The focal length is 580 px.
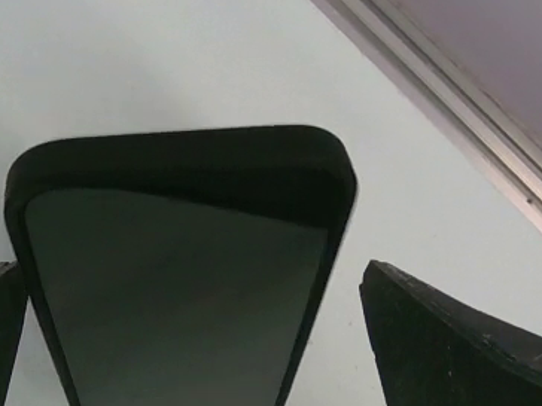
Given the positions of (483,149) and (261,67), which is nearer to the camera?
(261,67)

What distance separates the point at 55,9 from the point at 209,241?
0.26m

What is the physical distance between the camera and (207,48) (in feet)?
1.13

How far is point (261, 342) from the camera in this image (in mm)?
175

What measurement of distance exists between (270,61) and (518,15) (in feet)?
0.48

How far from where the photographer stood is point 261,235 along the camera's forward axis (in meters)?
0.13

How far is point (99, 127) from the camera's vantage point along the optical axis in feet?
1.03

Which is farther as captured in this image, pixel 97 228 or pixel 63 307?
pixel 63 307

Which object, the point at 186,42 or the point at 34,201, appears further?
the point at 186,42

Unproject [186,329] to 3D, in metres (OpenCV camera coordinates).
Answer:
(-0.024, 0.036, 0.162)

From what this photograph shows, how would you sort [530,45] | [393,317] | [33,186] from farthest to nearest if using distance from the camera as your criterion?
[530,45] > [393,317] > [33,186]

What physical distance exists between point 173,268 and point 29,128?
20.9 cm

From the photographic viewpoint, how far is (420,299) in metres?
0.12

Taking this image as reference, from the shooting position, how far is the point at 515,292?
0.34 meters

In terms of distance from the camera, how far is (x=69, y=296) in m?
0.14

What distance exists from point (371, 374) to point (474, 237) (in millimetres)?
99

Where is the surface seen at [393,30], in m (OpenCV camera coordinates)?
(0.078, -0.111, 0.389)

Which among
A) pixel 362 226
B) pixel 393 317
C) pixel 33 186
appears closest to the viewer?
pixel 33 186

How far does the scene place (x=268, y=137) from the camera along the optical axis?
121 millimetres

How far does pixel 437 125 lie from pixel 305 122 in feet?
0.27

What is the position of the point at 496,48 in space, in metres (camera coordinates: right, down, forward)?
(0.140, -0.097, 0.384)

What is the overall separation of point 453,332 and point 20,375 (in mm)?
238

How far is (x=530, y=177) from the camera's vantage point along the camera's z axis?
0.37 m
